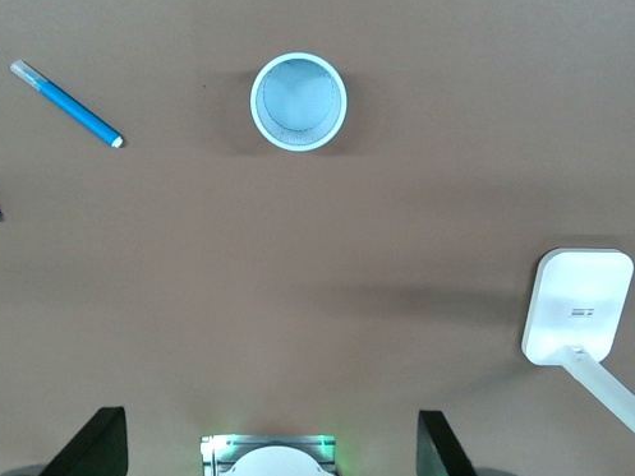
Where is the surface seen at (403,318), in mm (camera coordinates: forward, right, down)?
(659, 114, 107)

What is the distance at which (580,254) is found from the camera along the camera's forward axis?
617mm

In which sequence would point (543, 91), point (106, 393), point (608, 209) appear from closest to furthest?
point (543, 91)
point (608, 209)
point (106, 393)

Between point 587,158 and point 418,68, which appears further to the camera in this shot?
point 587,158

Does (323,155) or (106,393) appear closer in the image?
(323,155)

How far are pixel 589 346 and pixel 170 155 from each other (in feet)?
1.941

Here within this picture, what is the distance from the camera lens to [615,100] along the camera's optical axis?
57.1 centimetres

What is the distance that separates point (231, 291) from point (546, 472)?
1.864ft

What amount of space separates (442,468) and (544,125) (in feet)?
1.799

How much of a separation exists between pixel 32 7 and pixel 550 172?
608 mm

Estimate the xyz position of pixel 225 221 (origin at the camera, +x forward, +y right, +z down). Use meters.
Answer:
(0.602, -0.112, -0.020)

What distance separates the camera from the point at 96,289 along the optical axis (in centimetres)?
62.6

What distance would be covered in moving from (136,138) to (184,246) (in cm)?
14.1

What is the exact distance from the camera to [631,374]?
70.6cm

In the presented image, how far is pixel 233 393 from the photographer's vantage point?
0.690 metres

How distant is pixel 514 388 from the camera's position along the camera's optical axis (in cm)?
70.6

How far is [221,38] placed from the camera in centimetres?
53.0

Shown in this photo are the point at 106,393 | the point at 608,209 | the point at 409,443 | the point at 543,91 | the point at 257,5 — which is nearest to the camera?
the point at 257,5

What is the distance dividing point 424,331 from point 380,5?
40.7 cm

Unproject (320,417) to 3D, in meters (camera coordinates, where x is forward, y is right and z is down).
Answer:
(0.710, 0.003, 0.260)

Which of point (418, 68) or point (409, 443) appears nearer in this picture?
point (418, 68)

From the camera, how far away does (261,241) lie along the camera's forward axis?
613 mm

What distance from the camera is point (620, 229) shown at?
0.627 m
